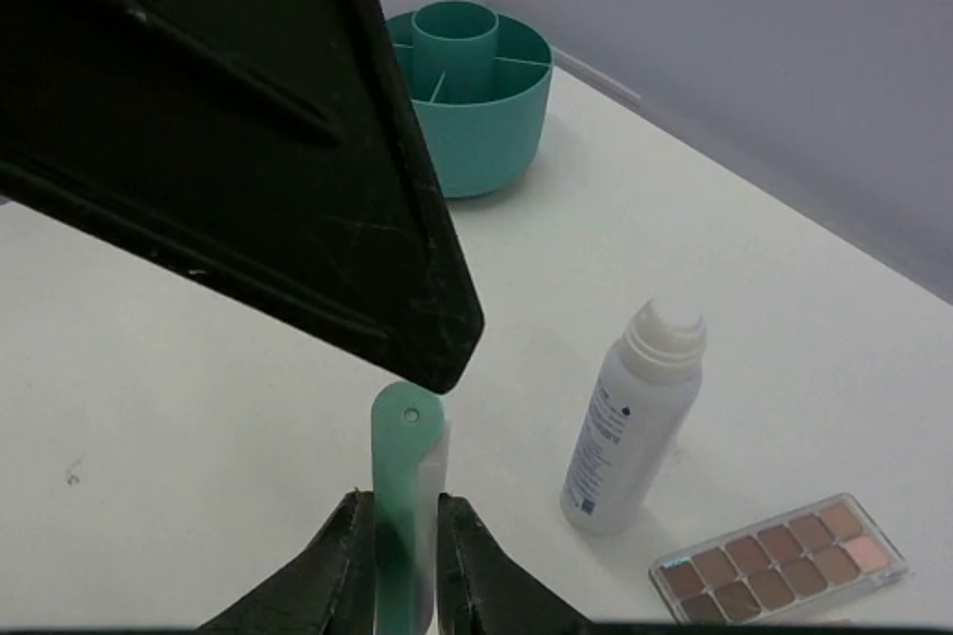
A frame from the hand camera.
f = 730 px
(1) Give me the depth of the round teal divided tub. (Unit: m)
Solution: 0.531
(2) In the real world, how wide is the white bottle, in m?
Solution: 0.041
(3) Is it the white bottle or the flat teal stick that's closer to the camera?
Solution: flat teal stick
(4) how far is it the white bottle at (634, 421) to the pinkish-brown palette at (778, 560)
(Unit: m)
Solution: 0.143
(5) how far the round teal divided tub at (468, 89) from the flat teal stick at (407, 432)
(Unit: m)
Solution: 0.452
